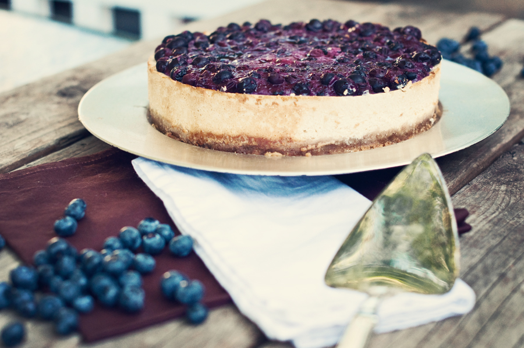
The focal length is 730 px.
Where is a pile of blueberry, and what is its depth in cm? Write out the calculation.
Position in the image: (475, 52)
Opposite edges: (439, 39), (501, 66)
Size in the image = sqrt((501 - 439)**2 + (66 - 39)**2) = 68 px
Real size ~ 6.9 cm
Distance from the camera = focal length * real size / size in the image = 730 * 6.9 / 68 = 74.1 cm
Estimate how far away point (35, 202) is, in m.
0.500
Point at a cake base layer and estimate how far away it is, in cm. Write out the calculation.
Position in the image: (287, 142)
Opposite edges: (157, 128), (439, 119)
Size in the image = sqrt((439 - 157)**2 + (128 - 119)**2) = 282 px
Real size ~ 20.8 cm
Distance from the camera = focal length * real size / size in the image = 730 * 20.8 / 282 = 53.8 cm
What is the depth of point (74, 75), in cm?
73.5
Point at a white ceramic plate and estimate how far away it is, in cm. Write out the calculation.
Position in the image: (142, 139)
Opposite edges: (89, 130), (503, 121)
Size in the image = sqrt((503 - 89)**2 + (130 - 121)**2) = 414 px
Real size ~ 31.3 cm
Distance from the camera = focal length * real size / size in the image = 730 * 31.3 / 414 = 55.2 cm
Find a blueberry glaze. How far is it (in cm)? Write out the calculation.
Position in the image: (299, 59)
Opposite edges: (157, 59), (439, 56)
Size in the image = sqrt((439 - 157)**2 + (59 - 56)**2) = 282 px
Real size ~ 22.4 cm
Distance from the camera = focal length * real size / size in the image = 730 * 22.4 / 282 = 58.0 cm
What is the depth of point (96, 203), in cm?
49.8
